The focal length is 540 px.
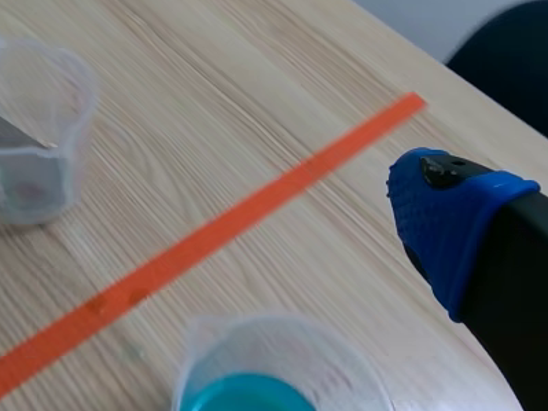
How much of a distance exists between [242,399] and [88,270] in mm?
126

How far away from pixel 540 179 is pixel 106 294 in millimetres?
370

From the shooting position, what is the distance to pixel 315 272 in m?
0.372

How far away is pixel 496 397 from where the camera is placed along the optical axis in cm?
35.4

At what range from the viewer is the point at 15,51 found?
30.7 cm

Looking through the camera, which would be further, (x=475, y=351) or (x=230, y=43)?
(x=230, y=43)

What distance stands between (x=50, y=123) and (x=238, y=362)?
0.235 metres

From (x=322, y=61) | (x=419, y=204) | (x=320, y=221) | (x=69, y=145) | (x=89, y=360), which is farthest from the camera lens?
(x=322, y=61)

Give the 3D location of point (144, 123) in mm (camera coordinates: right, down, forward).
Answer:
(-101, -64, 409)

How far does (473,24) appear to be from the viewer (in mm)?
1137

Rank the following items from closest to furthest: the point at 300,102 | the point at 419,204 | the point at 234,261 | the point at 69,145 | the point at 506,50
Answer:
the point at 419,204
the point at 69,145
the point at 234,261
the point at 300,102
the point at 506,50

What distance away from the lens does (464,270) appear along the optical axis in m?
0.097

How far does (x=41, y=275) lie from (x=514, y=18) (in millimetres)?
485

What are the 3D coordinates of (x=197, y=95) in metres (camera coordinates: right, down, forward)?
(-0.064, -0.091, 0.439)

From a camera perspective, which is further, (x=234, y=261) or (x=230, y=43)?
(x=230, y=43)

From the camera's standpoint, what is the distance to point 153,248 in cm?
35.1

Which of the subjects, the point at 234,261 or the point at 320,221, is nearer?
the point at 234,261

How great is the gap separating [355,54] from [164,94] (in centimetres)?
19.8

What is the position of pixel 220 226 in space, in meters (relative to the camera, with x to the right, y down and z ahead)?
(-0.037, 0.014, 0.373)

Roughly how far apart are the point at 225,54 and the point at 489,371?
32.1cm

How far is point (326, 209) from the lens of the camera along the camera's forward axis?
405mm

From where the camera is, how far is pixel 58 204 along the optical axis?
1.089 ft

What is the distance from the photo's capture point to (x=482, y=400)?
35.0 cm
